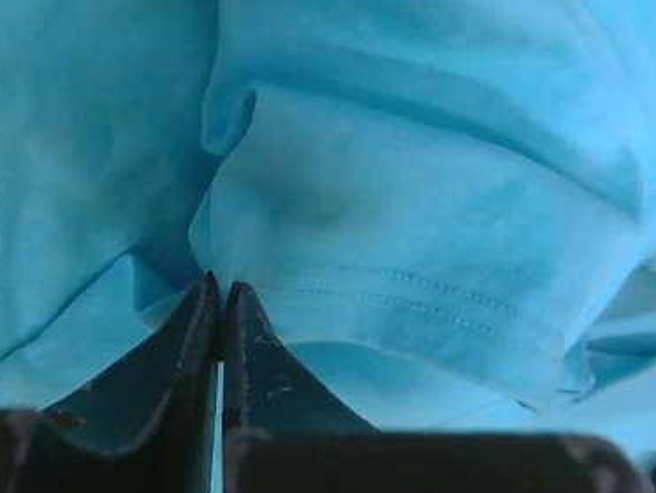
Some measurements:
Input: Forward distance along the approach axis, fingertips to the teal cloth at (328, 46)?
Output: roughly 46 millimeters
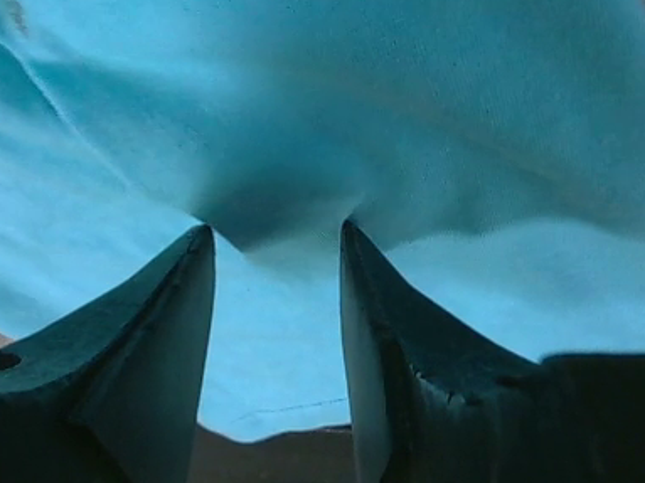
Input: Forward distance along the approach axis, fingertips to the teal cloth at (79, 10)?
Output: roughly 10 millimeters
